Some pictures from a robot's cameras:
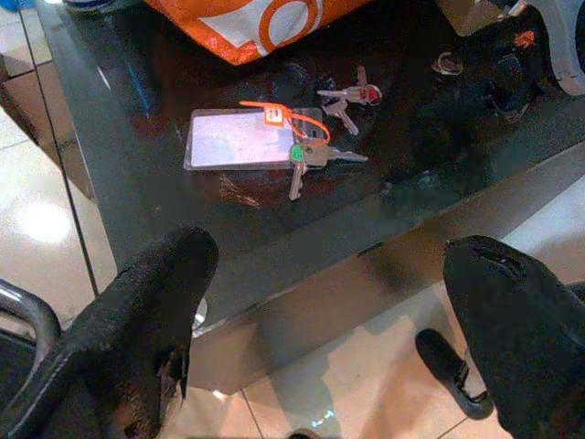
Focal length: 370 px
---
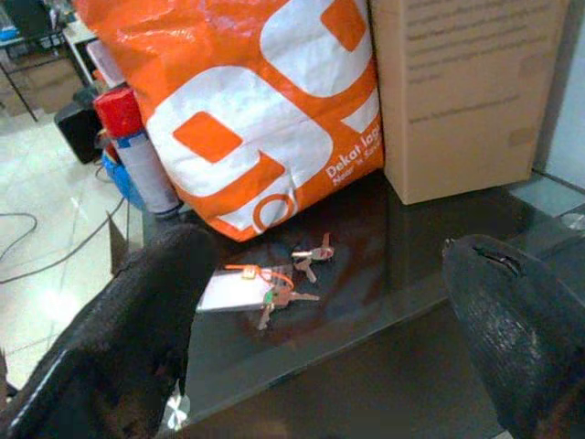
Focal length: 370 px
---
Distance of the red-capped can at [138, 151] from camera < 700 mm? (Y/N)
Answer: Y
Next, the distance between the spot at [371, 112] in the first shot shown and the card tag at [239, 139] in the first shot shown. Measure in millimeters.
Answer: 114
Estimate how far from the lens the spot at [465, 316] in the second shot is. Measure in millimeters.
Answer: 84
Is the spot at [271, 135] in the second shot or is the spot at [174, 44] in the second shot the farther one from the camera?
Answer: spot at [271, 135] in the second shot
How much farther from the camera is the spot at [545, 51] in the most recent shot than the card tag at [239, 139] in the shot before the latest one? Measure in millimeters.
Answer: 108
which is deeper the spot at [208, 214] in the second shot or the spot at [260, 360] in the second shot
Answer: spot at [208, 214] in the second shot
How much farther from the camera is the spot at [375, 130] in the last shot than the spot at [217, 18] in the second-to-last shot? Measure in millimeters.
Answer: 204
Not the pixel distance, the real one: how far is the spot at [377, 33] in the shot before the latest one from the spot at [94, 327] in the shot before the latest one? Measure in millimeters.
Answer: 382
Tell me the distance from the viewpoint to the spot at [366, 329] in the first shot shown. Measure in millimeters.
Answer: 785
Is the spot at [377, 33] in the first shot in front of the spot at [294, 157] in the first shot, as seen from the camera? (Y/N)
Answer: N
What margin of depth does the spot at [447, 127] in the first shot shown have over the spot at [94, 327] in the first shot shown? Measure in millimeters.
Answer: 251
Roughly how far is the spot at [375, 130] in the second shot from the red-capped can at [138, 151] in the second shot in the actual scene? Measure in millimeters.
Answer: 339
